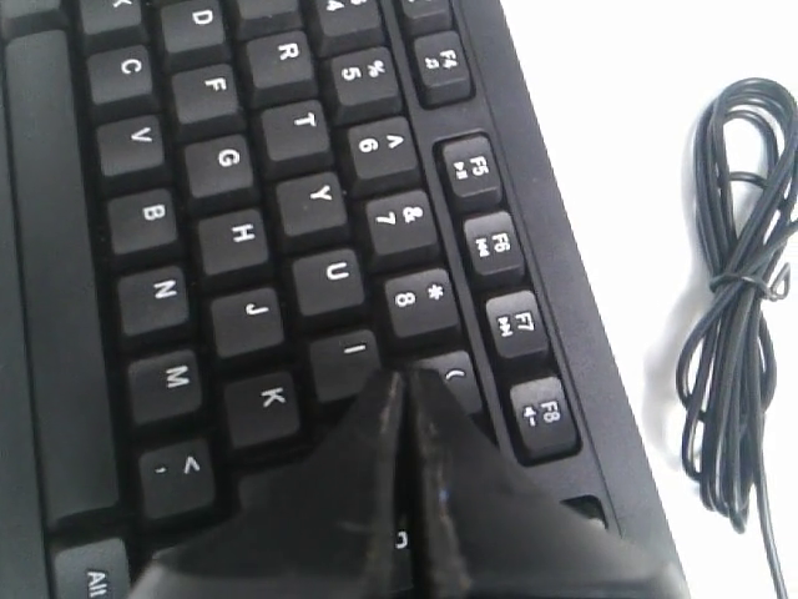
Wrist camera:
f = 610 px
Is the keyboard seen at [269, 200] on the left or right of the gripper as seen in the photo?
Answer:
left
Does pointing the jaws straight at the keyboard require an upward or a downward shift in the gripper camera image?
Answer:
up
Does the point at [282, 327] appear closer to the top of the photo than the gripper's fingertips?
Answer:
yes
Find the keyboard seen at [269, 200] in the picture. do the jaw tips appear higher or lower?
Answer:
lower
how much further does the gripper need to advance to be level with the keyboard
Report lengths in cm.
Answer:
3.8
